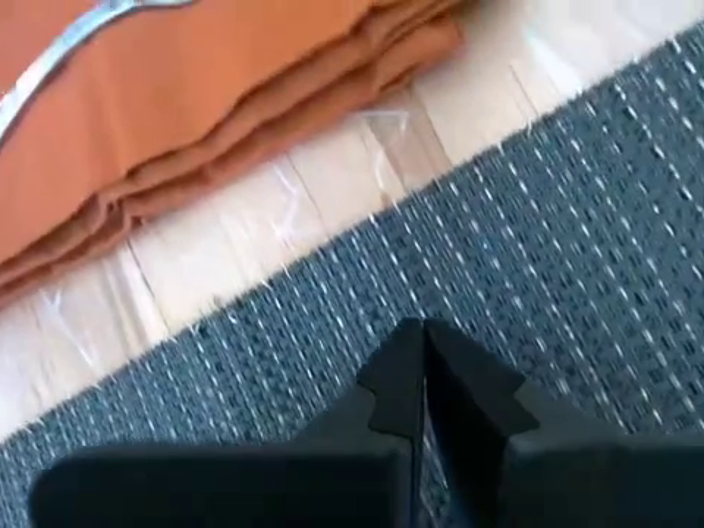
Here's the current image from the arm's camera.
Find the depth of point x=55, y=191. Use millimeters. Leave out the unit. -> 152
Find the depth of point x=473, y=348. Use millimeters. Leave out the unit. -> 87
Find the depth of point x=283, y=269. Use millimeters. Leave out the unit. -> 136
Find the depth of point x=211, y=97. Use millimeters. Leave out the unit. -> 133
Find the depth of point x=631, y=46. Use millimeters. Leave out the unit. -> 105
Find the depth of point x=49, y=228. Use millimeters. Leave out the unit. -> 151
